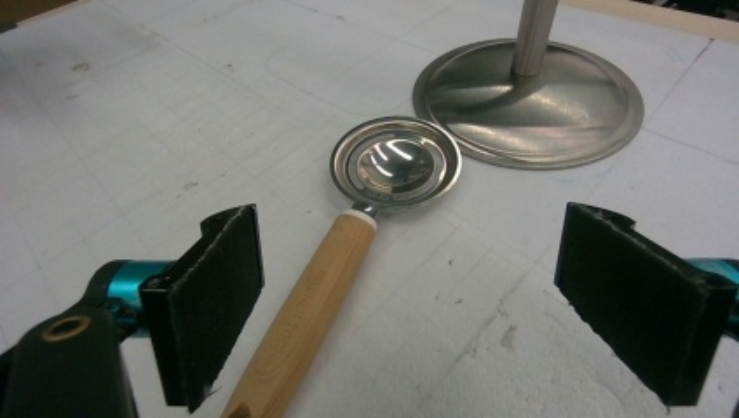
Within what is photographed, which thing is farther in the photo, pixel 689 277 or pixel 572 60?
pixel 572 60

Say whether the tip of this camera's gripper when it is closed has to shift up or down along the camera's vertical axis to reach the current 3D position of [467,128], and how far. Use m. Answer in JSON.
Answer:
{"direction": "up", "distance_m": 0.057}

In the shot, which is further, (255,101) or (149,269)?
(255,101)

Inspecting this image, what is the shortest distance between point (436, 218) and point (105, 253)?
182mm

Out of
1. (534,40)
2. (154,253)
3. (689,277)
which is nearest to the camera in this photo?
(689,277)

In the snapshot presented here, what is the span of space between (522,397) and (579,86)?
192mm

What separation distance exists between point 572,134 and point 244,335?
204 millimetres

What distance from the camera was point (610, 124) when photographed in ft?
0.712

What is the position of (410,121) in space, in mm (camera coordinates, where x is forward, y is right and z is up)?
(234, 26, 54)

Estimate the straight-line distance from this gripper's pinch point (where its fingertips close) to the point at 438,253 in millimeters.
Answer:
79

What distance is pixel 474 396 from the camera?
14.3 centimetres

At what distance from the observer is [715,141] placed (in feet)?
0.694

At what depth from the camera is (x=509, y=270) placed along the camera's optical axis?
17.5 cm

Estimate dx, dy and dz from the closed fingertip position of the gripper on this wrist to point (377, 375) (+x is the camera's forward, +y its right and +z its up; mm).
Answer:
(40, -5, -61)

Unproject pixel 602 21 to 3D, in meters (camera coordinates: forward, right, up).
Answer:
(0.309, 0.192, 0.154)

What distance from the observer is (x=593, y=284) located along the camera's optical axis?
0.086 meters

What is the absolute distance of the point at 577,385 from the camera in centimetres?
14.2

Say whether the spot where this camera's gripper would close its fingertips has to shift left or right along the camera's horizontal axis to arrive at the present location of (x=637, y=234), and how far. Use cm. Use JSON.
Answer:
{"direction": "right", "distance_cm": 4.6}

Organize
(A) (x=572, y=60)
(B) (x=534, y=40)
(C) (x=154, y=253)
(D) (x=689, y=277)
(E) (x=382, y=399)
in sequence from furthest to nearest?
(A) (x=572, y=60), (B) (x=534, y=40), (C) (x=154, y=253), (E) (x=382, y=399), (D) (x=689, y=277)

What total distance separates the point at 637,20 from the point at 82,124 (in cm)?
45.0

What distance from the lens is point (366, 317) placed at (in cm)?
16.8

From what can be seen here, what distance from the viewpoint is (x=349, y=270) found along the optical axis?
16.7 centimetres

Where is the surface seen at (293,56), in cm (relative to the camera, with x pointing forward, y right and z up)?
(32.7, -6.5, 13.2)

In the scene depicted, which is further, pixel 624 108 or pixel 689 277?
pixel 624 108

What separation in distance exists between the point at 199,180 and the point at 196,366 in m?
0.191

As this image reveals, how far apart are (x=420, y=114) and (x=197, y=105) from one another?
17.3 centimetres

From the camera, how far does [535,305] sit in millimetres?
163
